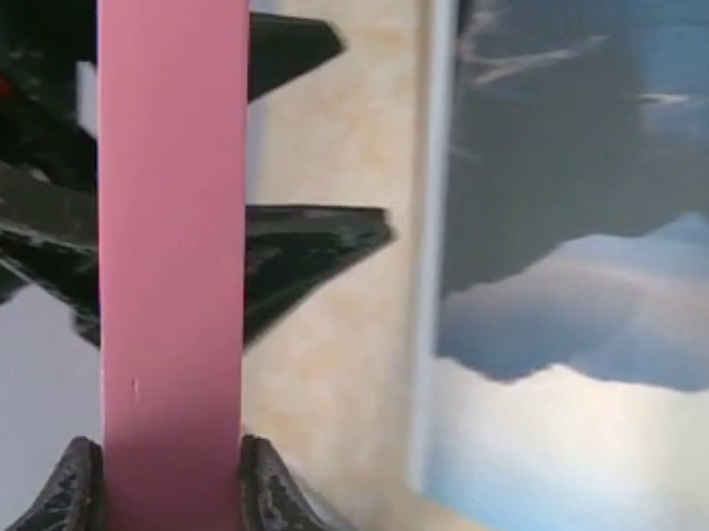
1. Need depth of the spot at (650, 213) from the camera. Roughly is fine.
425 mm
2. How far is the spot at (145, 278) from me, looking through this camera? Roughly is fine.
111 mm
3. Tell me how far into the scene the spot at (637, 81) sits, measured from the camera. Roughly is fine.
429 mm
